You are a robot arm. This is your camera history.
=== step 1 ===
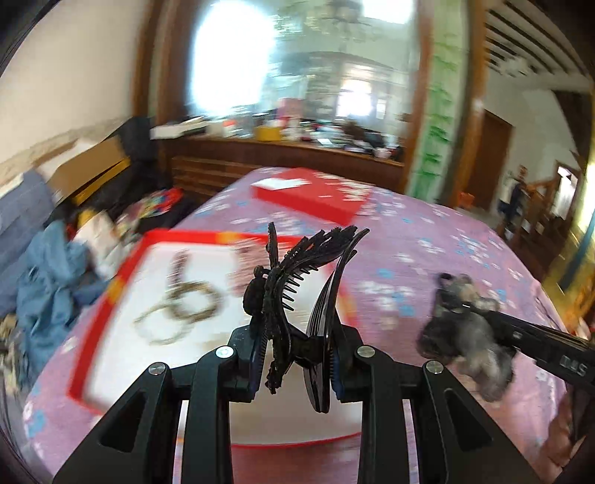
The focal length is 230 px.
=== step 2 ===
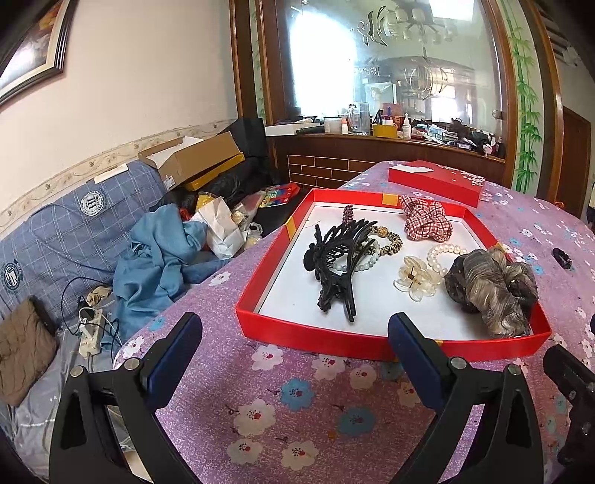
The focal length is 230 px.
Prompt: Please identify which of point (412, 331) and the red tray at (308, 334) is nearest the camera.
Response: point (412, 331)

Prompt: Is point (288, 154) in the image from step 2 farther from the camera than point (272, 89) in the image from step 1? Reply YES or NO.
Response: YES

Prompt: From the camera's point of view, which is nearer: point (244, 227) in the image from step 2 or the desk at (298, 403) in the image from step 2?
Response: the desk at (298, 403) in the image from step 2

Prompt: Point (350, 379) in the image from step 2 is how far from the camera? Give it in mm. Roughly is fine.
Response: 129 mm

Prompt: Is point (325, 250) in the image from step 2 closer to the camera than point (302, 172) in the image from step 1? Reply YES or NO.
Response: YES

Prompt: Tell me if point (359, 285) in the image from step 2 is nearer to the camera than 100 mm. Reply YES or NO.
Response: NO

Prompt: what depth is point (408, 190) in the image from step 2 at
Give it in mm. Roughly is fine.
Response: 457 mm

